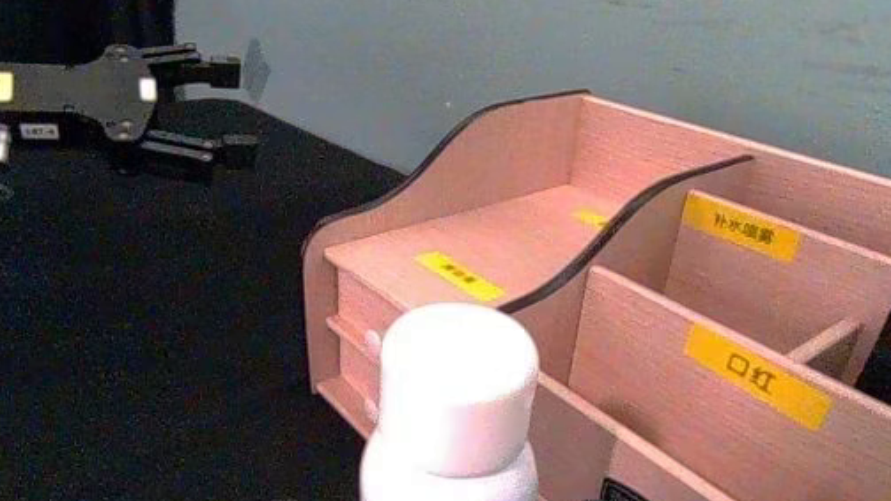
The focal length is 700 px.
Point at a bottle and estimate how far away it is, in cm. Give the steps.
Position in the image: (449, 470)
Opposite edges: (360, 487), (535, 489)
Apparent size = √((535 - 360)² + (489 - 487)²) = 175 px
True size ≈ 4.1 cm
Depth = focal length · true size / apparent size = 700 · 4.1 / 175 = 16.4 cm
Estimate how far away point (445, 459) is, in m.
0.15
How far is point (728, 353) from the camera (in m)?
0.24
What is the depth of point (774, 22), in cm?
38.4
